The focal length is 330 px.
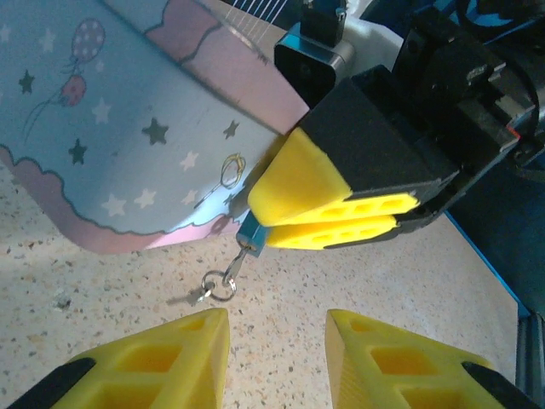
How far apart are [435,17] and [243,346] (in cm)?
19.3

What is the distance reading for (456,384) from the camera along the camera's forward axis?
57mm

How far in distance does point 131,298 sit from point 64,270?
0.035 m

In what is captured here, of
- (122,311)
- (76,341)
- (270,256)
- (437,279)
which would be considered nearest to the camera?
(76,341)

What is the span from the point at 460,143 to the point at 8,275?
200mm

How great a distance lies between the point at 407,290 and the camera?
1.200ft

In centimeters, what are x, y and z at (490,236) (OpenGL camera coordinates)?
(43.2, -6.4, -65.0)

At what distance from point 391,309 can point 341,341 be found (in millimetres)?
280

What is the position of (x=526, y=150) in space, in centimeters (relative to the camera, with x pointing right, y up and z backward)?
(12.6, 2.7, -16.3)

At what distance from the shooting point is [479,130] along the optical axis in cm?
11.6

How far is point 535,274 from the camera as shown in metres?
0.613

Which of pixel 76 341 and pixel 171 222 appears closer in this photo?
pixel 171 222

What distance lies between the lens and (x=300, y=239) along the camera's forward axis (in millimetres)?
153

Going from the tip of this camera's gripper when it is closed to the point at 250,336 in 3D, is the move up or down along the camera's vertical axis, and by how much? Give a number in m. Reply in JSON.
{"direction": "down", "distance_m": 0.049}

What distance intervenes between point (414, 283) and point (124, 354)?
0.379 m

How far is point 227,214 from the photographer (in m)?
0.147

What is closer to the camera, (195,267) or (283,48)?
(283,48)

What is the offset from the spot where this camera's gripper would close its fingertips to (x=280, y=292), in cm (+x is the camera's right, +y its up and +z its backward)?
(0.5, -3.1, -15.2)

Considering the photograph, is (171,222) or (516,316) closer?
(171,222)

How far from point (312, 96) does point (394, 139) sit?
0.078m

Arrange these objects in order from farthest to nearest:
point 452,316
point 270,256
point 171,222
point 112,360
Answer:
point 452,316 → point 270,256 → point 171,222 → point 112,360

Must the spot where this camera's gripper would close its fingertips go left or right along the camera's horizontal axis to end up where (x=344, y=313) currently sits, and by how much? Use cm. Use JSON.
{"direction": "right", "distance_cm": 1.7}

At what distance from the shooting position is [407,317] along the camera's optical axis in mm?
333

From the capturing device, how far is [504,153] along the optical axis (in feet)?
0.386

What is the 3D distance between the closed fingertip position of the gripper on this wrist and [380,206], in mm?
68

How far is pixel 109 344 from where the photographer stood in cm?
7.1

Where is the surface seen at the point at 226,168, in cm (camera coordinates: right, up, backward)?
(-1.8, 1.4, -12.7)
